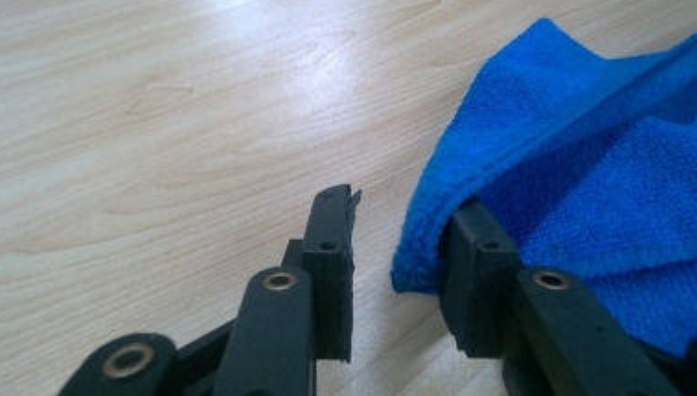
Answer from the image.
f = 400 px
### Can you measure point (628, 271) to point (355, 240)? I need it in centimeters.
8.8 centimeters

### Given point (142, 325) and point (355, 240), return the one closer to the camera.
point (142, 325)

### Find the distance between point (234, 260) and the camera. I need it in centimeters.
14.0 centimeters

